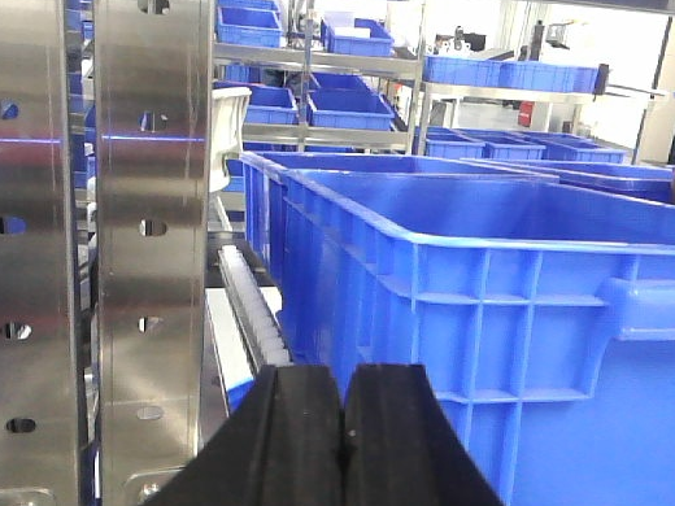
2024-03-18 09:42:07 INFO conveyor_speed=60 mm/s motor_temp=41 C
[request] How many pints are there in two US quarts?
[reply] There are four pints in two US quarts.
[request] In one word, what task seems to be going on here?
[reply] Sorting
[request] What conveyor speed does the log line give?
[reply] 60 mm/s
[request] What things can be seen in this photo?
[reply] Blue plastic crates, metal panels, shelves, dark gripper fingers
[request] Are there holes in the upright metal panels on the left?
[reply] Yes, the metal panels have holes in them.
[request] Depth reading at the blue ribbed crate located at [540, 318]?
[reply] about 31.6 cm
